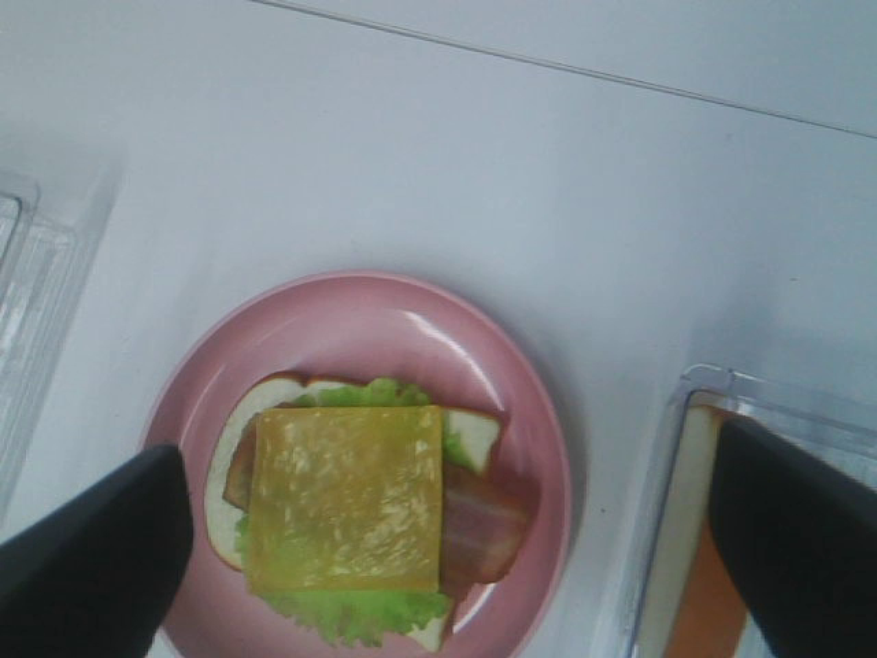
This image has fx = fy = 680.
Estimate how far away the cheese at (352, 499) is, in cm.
31.3
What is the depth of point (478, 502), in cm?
31.5
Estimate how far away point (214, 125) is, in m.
0.387
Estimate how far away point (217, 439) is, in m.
0.343
